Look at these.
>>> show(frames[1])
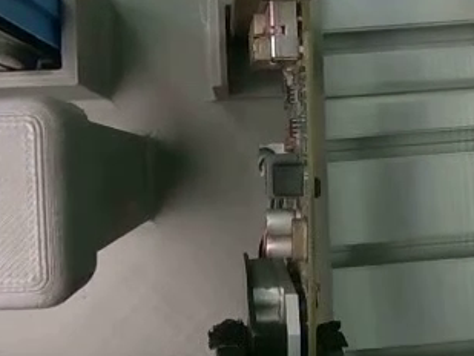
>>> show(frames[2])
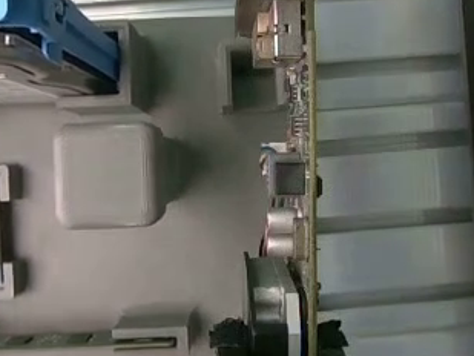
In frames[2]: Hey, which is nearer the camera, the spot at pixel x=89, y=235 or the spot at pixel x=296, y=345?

That's the spot at pixel x=296, y=345.

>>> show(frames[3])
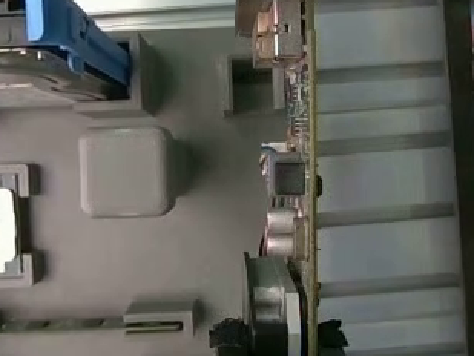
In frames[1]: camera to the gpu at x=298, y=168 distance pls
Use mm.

Somewhere near 142mm.

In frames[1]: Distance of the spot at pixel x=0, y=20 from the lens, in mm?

Close to 143mm.

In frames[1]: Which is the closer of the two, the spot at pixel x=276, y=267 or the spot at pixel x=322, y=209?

The spot at pixel x=276, y=267 is closer.

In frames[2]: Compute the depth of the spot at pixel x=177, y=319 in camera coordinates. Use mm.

It's roughly 297mm from the lens.

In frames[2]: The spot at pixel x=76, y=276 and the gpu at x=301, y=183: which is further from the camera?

Farther: the spot at pixel x=76, y=276

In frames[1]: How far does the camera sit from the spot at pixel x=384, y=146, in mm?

About 224mm from the camera.

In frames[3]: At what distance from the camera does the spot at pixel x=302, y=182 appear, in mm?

About 144mm.

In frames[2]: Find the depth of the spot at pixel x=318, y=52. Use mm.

Around 309mm.

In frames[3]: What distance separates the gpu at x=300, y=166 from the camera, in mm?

Approximately 144mm.

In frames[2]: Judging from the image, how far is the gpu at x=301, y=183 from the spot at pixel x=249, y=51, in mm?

Somewhere around 141mm.

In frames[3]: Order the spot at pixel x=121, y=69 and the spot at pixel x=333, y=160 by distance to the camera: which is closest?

The spot at pixel x=121, y=69 is closest.

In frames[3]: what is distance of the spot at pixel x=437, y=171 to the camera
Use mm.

334mm, roughly.

